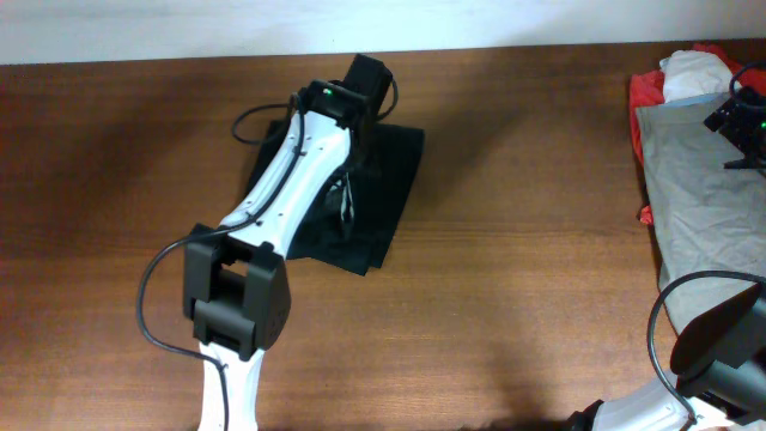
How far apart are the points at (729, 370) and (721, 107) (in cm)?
41.1
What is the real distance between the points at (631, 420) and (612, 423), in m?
0.043
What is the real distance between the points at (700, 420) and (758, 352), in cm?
10.2
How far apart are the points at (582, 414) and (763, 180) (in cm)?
38.8
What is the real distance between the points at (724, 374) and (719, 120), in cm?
40.4
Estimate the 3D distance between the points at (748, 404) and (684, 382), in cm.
5.1
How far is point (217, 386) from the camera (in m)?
0.592
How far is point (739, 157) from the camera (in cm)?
71.9
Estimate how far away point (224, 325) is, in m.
0.534
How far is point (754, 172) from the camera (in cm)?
71.6
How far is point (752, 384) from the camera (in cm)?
47.1
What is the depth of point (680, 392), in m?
0.515
